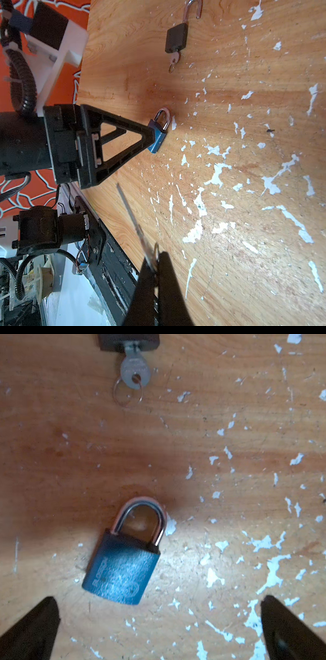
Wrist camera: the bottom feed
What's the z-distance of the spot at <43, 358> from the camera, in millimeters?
approx. 109 mm

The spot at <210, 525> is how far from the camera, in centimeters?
approx. 14.9 cm

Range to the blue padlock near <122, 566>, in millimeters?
approx. 127 mm

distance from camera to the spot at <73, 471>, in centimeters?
approx. 12.4 cm

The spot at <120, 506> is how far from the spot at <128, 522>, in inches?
approx. 0.5 in

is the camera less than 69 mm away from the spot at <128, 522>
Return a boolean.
false

